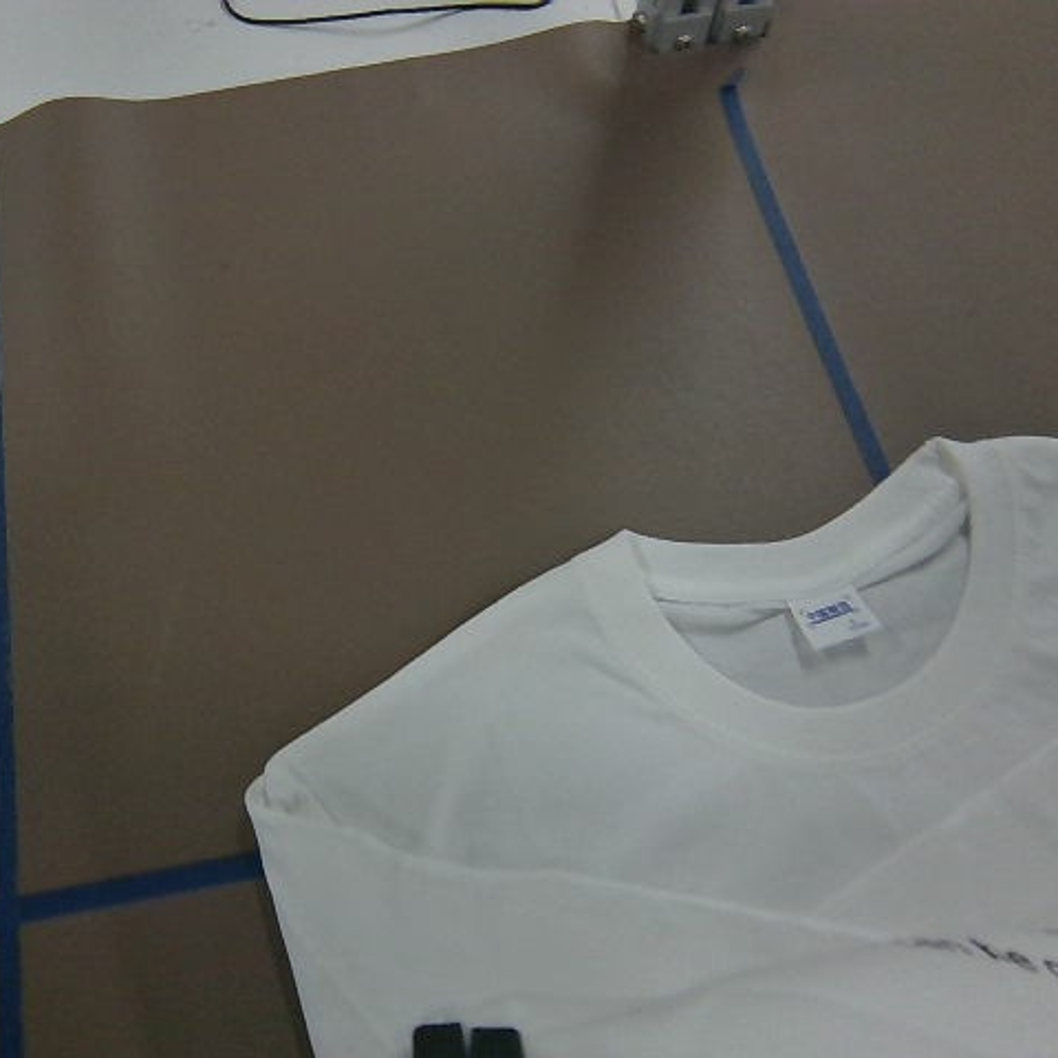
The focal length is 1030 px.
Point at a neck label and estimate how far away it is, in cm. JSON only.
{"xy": [832, 618], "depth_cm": 43.4}
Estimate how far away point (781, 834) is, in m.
0.400
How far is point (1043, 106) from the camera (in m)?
0.537
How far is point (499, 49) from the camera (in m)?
0.564
